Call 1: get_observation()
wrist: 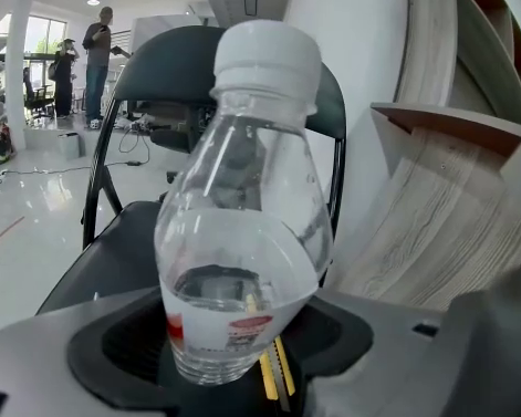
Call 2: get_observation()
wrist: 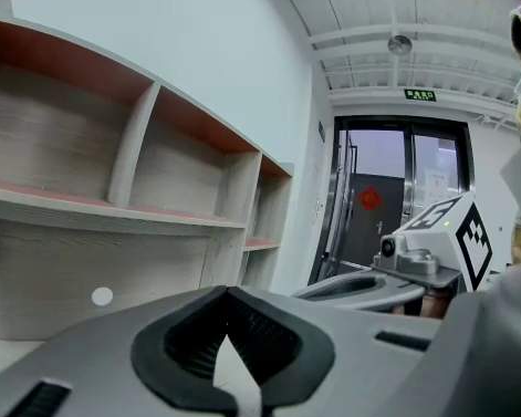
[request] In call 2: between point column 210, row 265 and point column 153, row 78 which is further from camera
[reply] Point column 210, row 265 is farther.
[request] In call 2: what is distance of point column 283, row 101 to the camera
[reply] It's 81.5 cm away.
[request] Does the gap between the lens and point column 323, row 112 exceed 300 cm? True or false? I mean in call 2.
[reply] False
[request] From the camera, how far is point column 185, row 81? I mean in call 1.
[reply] 21.0 cm.
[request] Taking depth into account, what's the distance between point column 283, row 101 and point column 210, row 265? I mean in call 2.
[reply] roughly 86.9 cm
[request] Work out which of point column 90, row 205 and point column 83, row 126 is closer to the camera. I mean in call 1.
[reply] Point column 90, row 205, by the look of it.
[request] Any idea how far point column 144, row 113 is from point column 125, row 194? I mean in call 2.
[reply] Roughly 12.9 cm in a straight line.
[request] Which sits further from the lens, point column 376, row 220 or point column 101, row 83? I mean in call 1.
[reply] Point column 101, row 83 is the more distant one.
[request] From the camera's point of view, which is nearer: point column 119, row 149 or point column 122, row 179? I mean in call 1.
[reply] The nearer one is point column 122, row 179.
